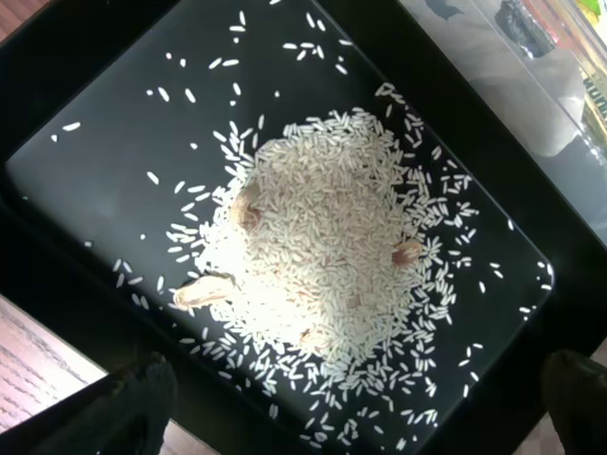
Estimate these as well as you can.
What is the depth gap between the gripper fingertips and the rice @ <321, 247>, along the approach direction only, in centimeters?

About 10.9cm along the axis.

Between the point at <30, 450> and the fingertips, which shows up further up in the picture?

The fingertips are further up in the picture.

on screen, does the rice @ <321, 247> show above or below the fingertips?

In the camera image, the rice @ <321, 247> is above the fingertips.

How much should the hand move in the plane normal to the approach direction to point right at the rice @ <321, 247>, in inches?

Go 0.6in to the left and 1.0in down.

